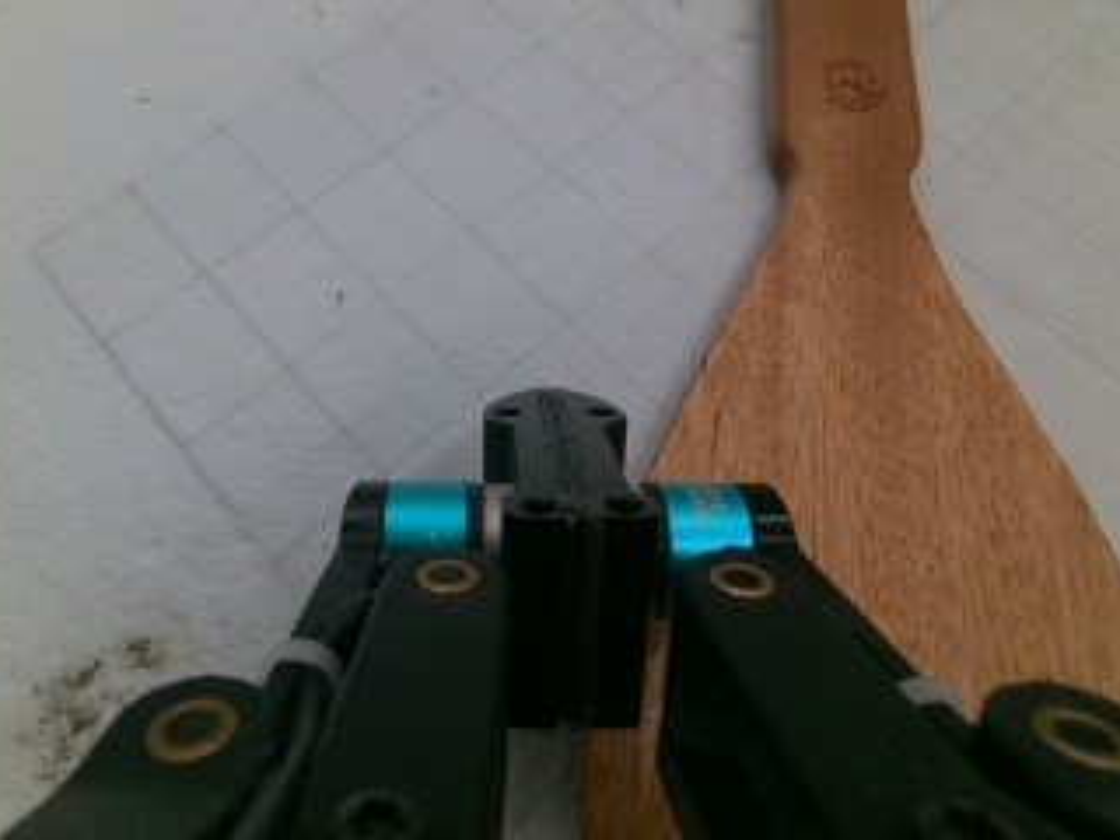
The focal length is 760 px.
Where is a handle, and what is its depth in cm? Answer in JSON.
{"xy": [845, 106], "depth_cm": 13.2}
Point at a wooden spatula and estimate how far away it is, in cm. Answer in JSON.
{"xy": [855, 407], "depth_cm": 11.6}
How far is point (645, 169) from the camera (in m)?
0.14
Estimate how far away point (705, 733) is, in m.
0.06
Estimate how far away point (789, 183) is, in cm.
13.2
